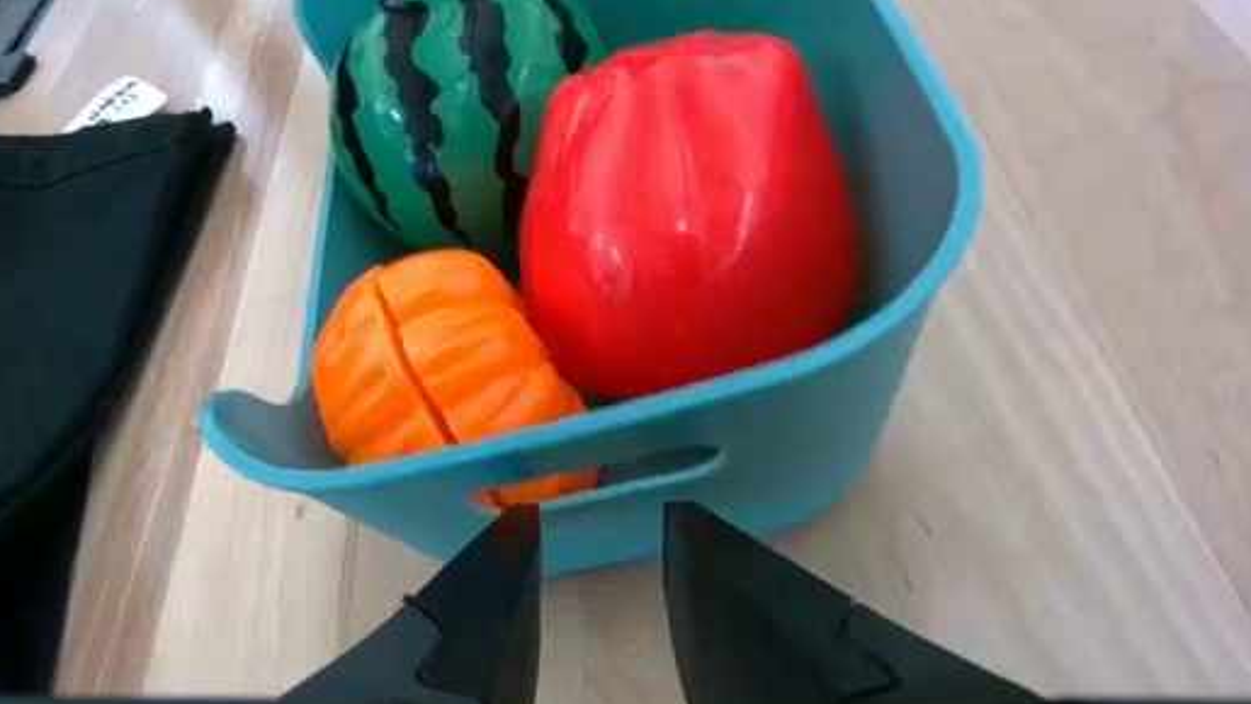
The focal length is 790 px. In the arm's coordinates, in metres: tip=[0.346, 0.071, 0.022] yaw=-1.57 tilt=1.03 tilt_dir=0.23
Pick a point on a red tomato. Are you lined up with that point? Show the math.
Red tomato: at (691, 246)
Where the gripper would land, going straight down: (599, 531)
Gap right in the image: about 0.020 m
Gap up in the image: about 0.031 m
Image right, in the arm's axes = (cos(yaw), sin(yaw)) = (cos(-1.57), sin(-1.57)) = (0.001, -1.000)
Image up, in the arm's axes = (-sin(yaw), cos(yaw)) = (1.000, 0.001)
Move = gap right * image right + gap up * image up = 0.020 * (0.001, -1.000) + 0.031 * (1.000, 0.001) = (0.031, -0.020) m
New position = tip + move = (0.346, 0.071) + (0.031, -0.020) = (0.377, 0.051) m
Length of the move = sqrt(0.031^2 + (-0.020)^2) = 0.037 m
Lined up (within 0.02 m)? 0.037 >= 0.02, so no
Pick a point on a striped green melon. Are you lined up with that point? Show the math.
Striped green melon: at (462, 52)
Where the gripper would land, going straight down: (599, 531)
Gap right in the image: about -0.013 m
Gap up in the image: about 0.086 m
Image right, in the arm's axes = (cos(yaw), sin(yaw)) = (cos(-1.57), sin(-1.57)) = (0.001, -1.000)
Image up, in the arm's axes = (-sin(yaw), cos(yaw)) = (1.000, 0.001)
Move = gap right * image right + gap up * image up = -0.013 * (0.001, -1.000) + 0.086 * (1.000, 0.001) = (0.086, 0.013) m
New position = tip + move = (0.346, 0.071) + (0.086, 0.013) = (0.432, 0.084) m
Length of the move = sqrt(0.086^2 + 0.013^2) = 0.087 m
Lined up (within 0.02 m)? 0.087 >= 0.02, so no
